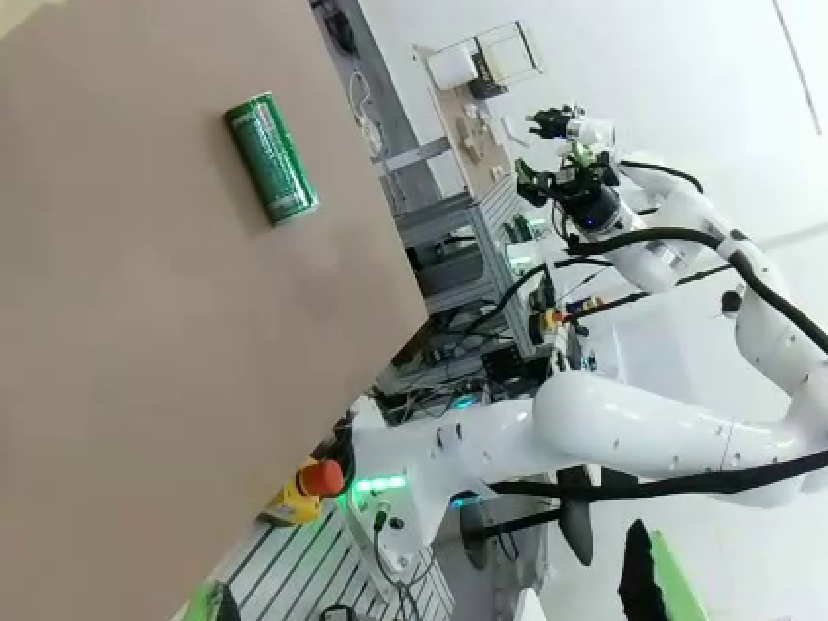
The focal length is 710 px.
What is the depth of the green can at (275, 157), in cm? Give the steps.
True span ≈ 5.0 cm
Opposite edges: (249, 169), (294, 149)
Span in pixels = √((294 - 249)² + (169 - 149)²) = 49 px
Distance = focal length × true span / span in pixels = 710 × 5.0 / 49 = 72.4 cm
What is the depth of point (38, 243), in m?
0.418
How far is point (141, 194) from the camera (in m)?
0.530
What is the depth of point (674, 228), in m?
1.058
